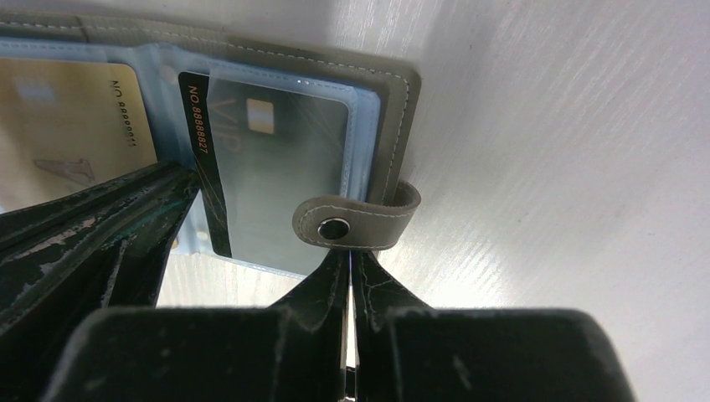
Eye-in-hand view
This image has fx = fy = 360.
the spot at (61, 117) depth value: 11.0 cm
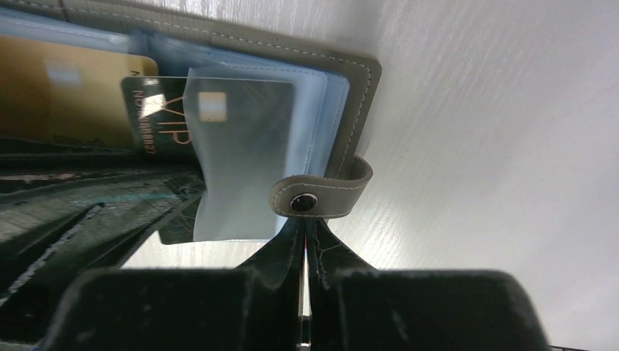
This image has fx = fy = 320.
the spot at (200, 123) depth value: 11.6 cm
